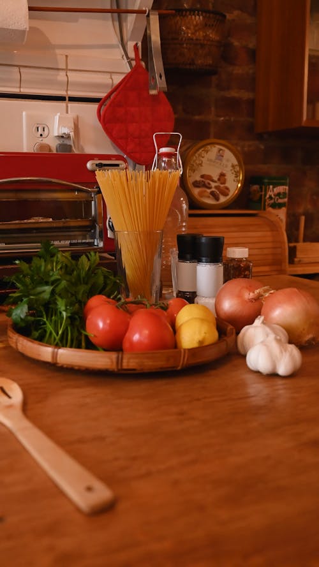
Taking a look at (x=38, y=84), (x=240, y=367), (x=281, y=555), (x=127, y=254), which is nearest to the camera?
(x=281, y=555)

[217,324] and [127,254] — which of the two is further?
[127,254]

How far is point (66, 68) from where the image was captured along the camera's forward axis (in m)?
1.82

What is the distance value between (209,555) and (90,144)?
1650mm

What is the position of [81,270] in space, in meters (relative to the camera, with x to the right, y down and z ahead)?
(-0.12, -0.02, 0.88)

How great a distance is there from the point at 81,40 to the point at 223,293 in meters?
1.29

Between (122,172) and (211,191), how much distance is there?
1300mm

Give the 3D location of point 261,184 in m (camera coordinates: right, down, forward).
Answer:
(0.44, -0.43, 2.38)

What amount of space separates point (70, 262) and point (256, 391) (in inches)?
14.9

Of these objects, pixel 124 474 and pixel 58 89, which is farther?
pixel 58 89

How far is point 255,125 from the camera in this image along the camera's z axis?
7.94ft

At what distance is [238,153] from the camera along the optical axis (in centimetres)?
228

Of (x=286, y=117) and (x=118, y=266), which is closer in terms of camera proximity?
(x=118, y=266)

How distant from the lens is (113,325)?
751 mm

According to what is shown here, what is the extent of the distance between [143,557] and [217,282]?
67cm

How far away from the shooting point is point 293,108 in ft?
7.05

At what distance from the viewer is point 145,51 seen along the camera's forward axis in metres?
2.19

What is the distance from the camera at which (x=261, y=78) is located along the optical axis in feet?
7.73

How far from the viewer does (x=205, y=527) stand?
401 mm

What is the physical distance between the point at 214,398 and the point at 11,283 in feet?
2.86

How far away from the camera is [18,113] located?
1.77m

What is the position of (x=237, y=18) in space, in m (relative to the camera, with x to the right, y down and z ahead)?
(0.33, -1.12, 2.34)

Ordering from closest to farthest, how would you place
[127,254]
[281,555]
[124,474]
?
[281,555] < [124,474] < [127,254]
